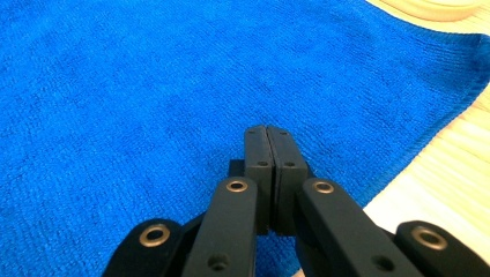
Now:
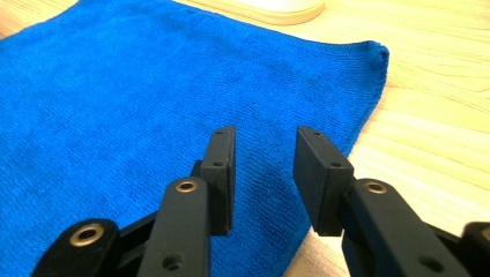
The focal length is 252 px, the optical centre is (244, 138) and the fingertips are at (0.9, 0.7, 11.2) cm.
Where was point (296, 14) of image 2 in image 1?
[443, 8]
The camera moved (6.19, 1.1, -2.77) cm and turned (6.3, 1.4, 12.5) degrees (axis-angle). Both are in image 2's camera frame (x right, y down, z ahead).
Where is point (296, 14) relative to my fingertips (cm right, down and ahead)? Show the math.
Match in image 1: (443, 8)
Lens distortion: small
Corrected for the turn = (443, 8) rotated by (-6.3, -1.4, -12.5) degrees = (395, 7)
Parallax in x = 395 − 296 = 99 px
Pixels from centre = 395 − 244 = 151 px
Depth = (focal length × move right − pixels from centre × move ahead) / parallax = (252 × 6.19 − 151 × (-2.77)) / 99 = (1559.88 − (-418.27)) / 99 = 1978.15 / 99 = 20.0 cm
Right of the camera = (x − centre x) × depth / focal length = (296 − 244) × 20.0 / 252 = 4.1 cm
Down from the camera = (y − centre y) × depth / focal length = (14 − 138) × 20.0 / 252 = -9.8 cm
From the fingertips = (right, down, depth) − fingertips = (4.1, -9.8, 20.0) − (0.9, 0.7, 11.2) = (3.2, -10.5, 8.8) cm
Is that point where the fingertips would close? no
